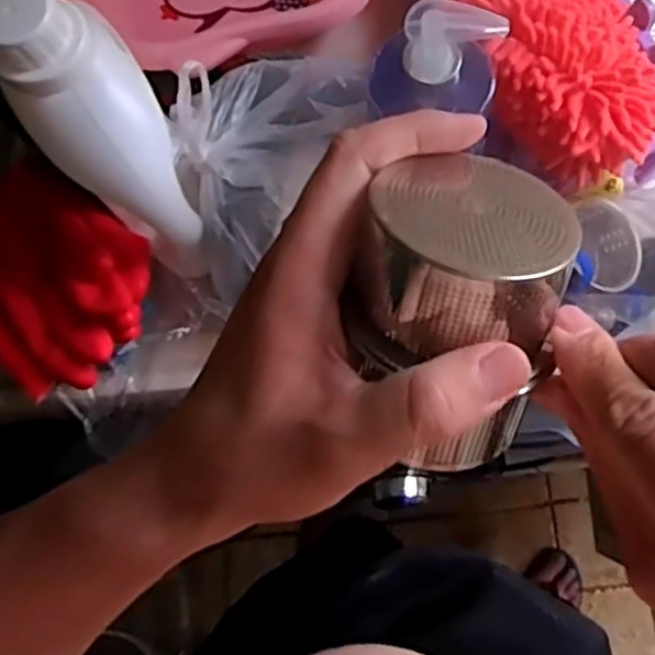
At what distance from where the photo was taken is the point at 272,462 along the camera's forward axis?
0.233m

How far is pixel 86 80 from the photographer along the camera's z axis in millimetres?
459

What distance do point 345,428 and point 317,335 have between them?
30 millimetres

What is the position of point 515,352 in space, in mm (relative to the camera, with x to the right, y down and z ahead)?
(54, 6, 213)

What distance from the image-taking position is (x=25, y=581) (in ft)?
0.965

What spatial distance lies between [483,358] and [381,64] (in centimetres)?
32.1

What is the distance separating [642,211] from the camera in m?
0.579

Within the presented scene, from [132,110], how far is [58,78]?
50mm

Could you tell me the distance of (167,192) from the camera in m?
0.519

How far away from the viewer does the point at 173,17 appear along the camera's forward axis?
70.1 centimetres

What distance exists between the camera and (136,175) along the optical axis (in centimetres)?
50.5

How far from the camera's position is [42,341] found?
1.957 feet

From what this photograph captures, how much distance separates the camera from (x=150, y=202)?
0.519m

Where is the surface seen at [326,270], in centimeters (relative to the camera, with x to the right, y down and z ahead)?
(0.0, -1.8, 23.2)

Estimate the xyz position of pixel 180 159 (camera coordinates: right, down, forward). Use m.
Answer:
(-0.107, -0.126, 0.553)

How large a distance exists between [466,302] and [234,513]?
0.317 ft
